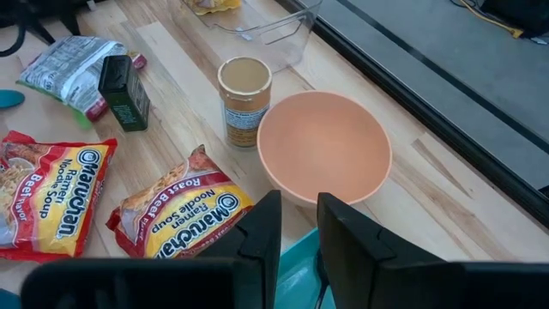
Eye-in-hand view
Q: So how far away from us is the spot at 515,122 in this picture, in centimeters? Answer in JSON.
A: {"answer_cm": 166}
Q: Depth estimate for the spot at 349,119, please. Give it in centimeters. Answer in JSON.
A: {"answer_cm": 35}
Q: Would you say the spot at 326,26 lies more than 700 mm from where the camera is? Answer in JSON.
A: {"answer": false}
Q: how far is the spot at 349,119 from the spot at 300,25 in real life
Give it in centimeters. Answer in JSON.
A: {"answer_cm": 16}
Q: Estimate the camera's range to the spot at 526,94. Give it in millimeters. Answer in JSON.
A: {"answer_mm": 1791}
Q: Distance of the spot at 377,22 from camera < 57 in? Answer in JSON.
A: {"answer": false}
